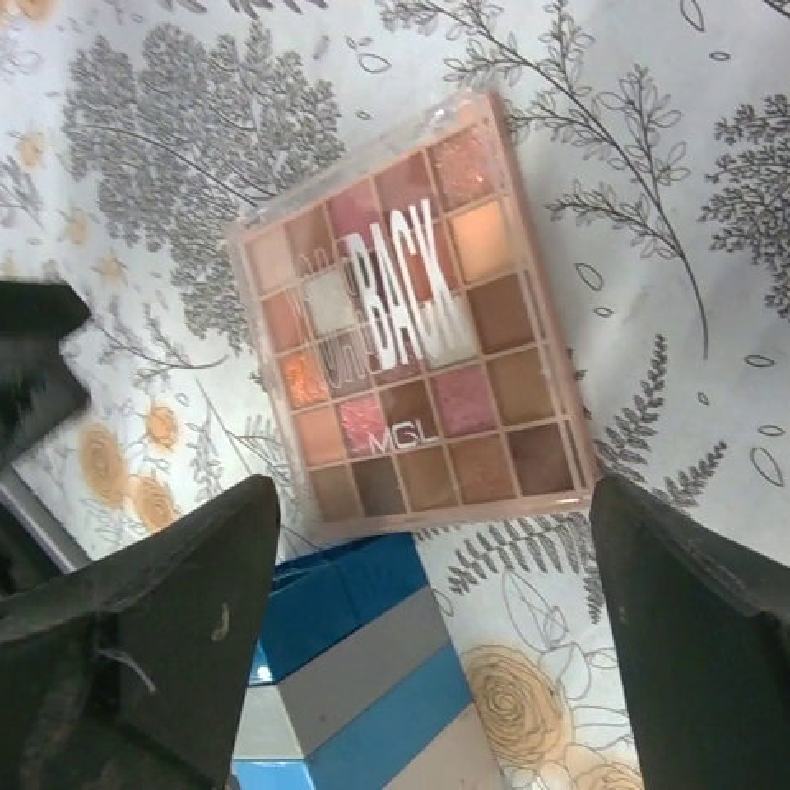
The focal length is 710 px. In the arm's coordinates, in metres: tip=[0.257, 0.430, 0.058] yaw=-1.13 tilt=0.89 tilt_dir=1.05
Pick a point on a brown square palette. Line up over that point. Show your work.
Brown square palette: pixel (385, 259)
Going straight down, the gripper lands at: (543, 443)
Gap right in the image ≈ -0.051 m
Gap up in the image ≈ 0.048 m
Image right, in the arm's axes = (cos(yaw), sin(yaw)) = (cos(-1.13), sin(-1.13)) = (0.427, -0.904)
Image up, in the arm's axes = (-sin(yaw), cos(yaw)) = (0.904, 0.427)
Move = gap right × image right + gap up × image up = -0.051 × (0.427, -0.904) + 0.048 × (0.904, 0.427) = (0.022, 0.067) m
New position = tip + move = (0.257, 0.430) + (0.022, 0.067) = (0.279, 0.497) m
Length of the move = √(0.022² + 0.067²) = 0.071 m
Lined up before the move (within 0.02 m)? 0.071 ≥ 0.02, so no
